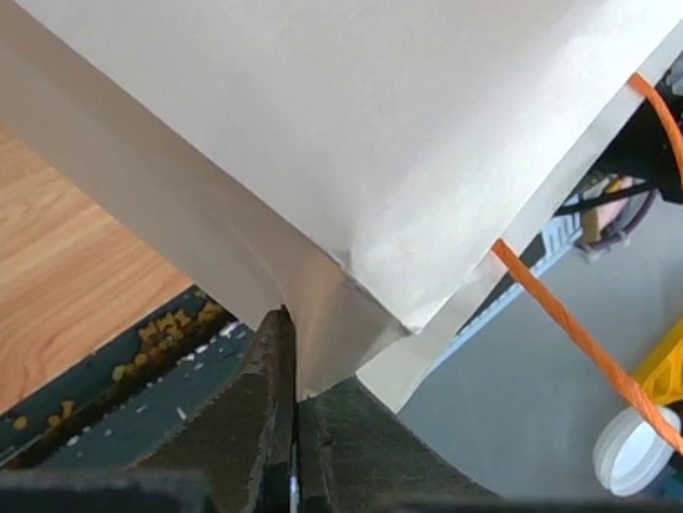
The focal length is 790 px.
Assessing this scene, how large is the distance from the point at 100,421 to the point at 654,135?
389 millimetres

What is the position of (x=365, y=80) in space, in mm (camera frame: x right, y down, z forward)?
(4, -27, 122)

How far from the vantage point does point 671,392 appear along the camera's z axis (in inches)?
30.31

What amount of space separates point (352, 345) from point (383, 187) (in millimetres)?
25

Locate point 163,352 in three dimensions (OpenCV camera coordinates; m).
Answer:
(-0.095, 0.051, 0.417)

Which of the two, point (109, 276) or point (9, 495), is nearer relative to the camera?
point (9, 495)

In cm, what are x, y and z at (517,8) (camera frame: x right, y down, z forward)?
(2.9, -4.2, 13.1)

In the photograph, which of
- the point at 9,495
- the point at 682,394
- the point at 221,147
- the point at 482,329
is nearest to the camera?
the point at 9,495

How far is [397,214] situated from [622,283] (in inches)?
24.20

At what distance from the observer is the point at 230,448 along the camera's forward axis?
8.3cm

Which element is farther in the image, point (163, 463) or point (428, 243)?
point (428, 243)

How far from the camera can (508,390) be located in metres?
0.613

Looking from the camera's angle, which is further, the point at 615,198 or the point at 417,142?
the point at 615,198

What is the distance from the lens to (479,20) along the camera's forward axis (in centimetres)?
12.9

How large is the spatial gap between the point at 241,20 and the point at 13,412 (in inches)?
12.00

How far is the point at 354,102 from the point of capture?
121 millimetres

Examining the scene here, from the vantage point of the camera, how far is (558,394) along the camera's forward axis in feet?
2.178

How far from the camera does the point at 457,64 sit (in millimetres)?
126

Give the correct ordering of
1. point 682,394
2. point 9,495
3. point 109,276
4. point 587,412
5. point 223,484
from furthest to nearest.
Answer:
point 682,394 > point 587,412 > point 109,276 > point 223,484 > point 9,495

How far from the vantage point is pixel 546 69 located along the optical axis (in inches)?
5.18

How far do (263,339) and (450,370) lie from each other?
1.467 ft

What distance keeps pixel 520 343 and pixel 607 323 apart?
4.86 inches

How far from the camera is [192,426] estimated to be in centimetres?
9.0
